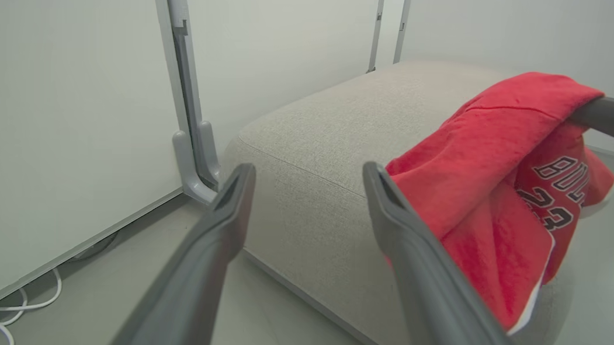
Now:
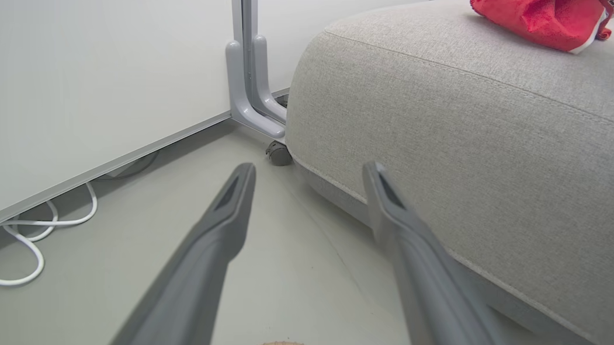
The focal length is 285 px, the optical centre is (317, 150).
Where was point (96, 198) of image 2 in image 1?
[60, 281]
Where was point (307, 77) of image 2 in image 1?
[225, 174]
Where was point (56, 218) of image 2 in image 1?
[25, 303]
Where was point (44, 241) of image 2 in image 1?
[15, 324]
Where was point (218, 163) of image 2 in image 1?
[171, 237]
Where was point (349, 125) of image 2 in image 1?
[256, 213]
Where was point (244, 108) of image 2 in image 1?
[194, 184]
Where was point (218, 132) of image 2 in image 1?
[174, 205]
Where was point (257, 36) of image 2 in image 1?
[202, 122]
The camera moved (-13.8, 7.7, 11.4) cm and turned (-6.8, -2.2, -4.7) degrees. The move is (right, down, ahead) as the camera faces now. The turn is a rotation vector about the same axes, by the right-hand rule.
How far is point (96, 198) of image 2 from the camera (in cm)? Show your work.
Same point in image 1: (60, 281)
Lens distortion: too large to triangulate
Estimated depth ≈ 53.0 cm
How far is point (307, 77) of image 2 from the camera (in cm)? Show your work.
Same point in image 1: (225, 174)
Lens distortion: small
Corrected for the turn = (225, 174) rotated by (6.8, 2.2, 4.7) degrees = (237, 133)
Disparity in x = 237 − 307 = -70 px
Pixels from centre = 237 − 317 = -80 px
Depth = (focal length × move right − pixels from centre × move ahead) / disparity = (285 × (-13.8) − (-80) × 11.4) / (-70) = (-3933 − (-912)) / (-70) = -3021 / (-70) = 43.2 cm
